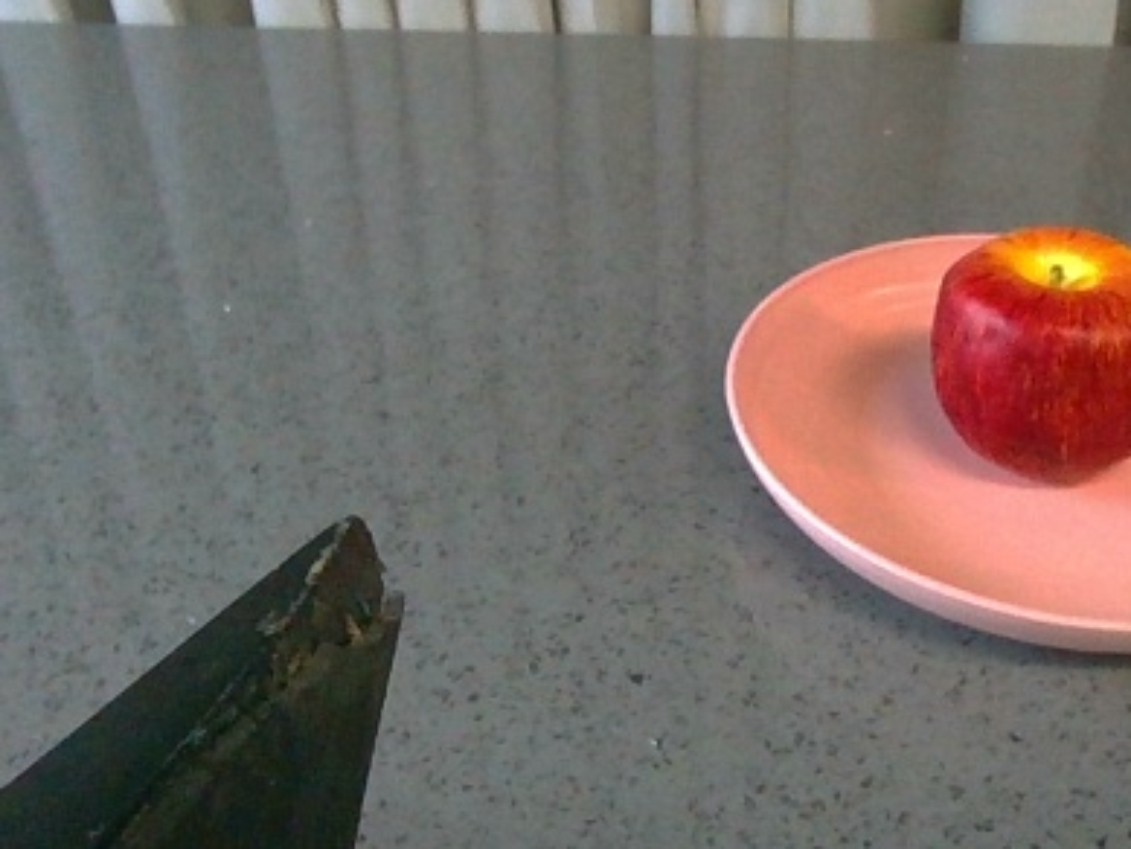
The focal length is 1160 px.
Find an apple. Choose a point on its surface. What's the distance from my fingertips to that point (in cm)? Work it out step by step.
Where the fingertips would meet: at (845, 534), depth ≈ 10.2 cm
Apple: at (1056, 332), depth ≈ 31.1 cm
Forward = object depth - fingertip depth = 31.1 - 10.2 = 20.9 cm
Right of the fingertips ≈ 7.5 cm
Down from the fingertips ≈ -1.0 cm
Distance = sqrt(forward^2 + right^2 + down^2) = sqrt(20.9^2 + 7.5^2 + (-1.0)^2) = 22.2 cm
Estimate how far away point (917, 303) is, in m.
0.421
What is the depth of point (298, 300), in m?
0.438
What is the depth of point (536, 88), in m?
0.645
